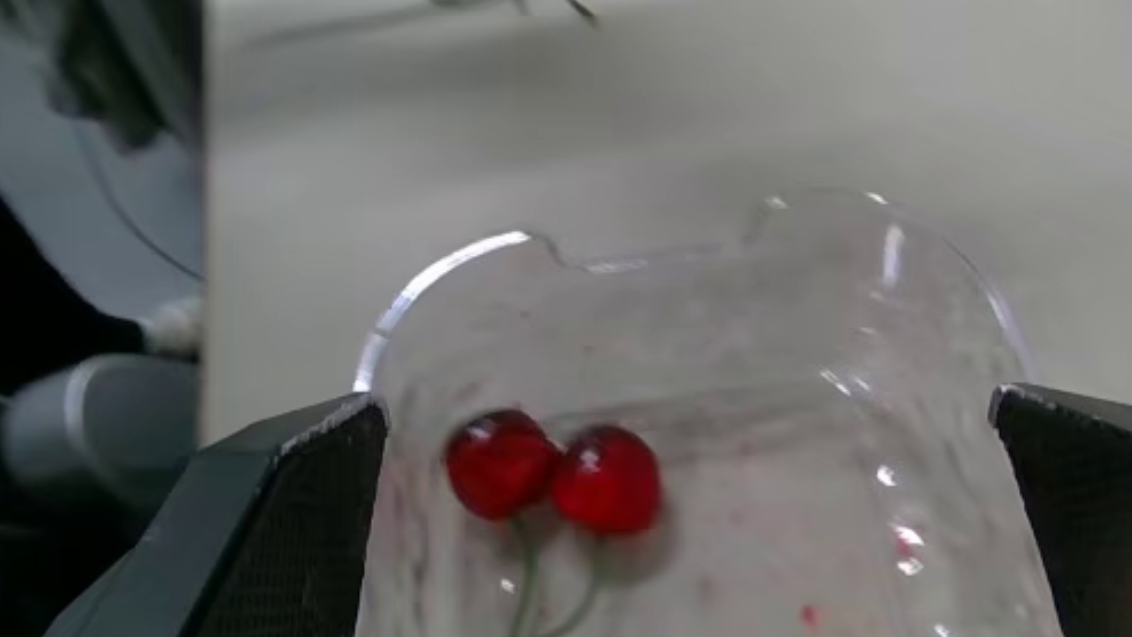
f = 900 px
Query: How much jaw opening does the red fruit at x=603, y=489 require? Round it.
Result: About 3cm.
